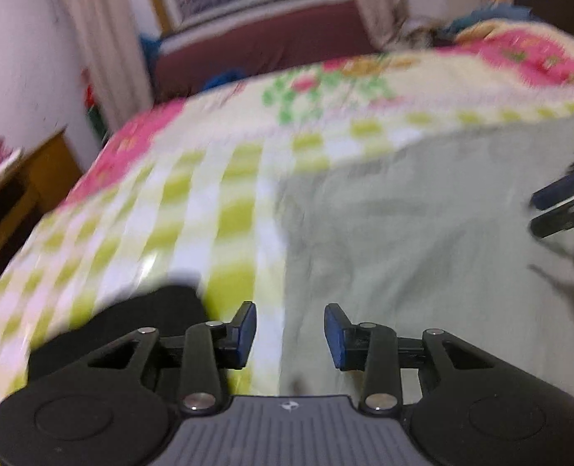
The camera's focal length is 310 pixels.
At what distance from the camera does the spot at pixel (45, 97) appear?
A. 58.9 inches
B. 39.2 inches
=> A
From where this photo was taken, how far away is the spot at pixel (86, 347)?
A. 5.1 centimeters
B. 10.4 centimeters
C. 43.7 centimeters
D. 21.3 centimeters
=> D
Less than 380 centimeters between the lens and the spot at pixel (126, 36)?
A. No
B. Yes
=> B
